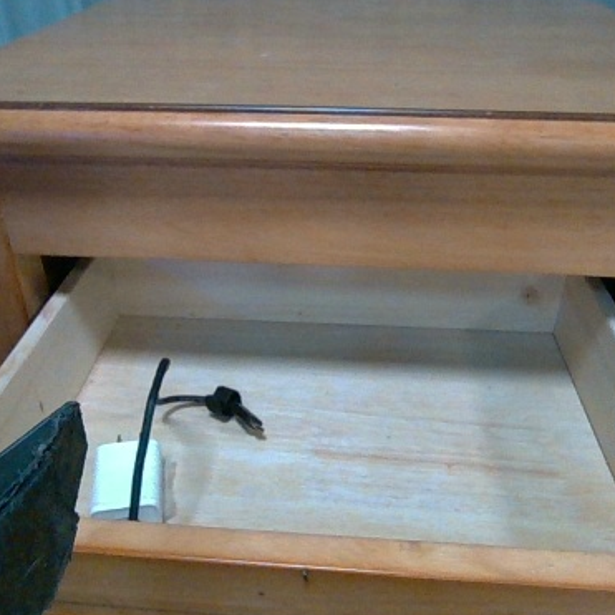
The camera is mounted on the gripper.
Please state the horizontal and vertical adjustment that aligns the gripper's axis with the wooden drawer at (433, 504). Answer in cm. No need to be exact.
In the gripper's own frame, pointing the fingers straight at the wooden drawer at (433, 504) calls for a shift of 7 cm right and 23 cm down.
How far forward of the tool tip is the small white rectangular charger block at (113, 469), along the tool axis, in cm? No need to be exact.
18 cm from the fingertips.
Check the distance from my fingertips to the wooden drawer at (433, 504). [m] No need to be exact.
The gap is 0.29 m.
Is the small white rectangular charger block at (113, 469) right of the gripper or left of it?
Going by the photo, left.
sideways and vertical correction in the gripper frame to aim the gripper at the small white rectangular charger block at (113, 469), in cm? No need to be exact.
Move the gripper 10 cm left and 20 cm down.
